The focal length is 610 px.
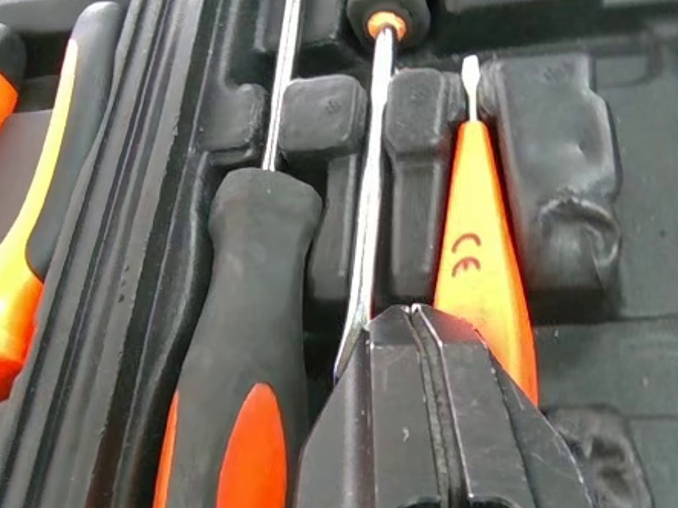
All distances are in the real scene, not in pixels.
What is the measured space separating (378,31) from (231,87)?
0.037 meters

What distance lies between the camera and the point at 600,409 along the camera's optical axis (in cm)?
10.1

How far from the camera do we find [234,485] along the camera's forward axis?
91 mm

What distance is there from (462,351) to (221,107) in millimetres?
85

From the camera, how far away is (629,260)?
113mm

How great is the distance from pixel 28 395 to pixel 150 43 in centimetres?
8.4

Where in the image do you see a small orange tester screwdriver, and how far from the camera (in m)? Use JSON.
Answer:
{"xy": [481, 257], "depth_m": 0.105}

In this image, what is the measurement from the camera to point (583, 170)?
0.107 m

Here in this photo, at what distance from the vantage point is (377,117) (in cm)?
12.7

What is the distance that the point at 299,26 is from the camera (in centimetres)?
15.0

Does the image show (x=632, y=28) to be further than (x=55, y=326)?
Yes

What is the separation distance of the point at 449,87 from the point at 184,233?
0.061 m

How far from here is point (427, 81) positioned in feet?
0.411

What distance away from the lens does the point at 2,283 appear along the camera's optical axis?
12.3cm

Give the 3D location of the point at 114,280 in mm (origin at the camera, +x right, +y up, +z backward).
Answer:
(-41, -5, -113)

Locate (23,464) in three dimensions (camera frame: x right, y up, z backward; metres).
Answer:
(-0.052, -0.035, -0.099)
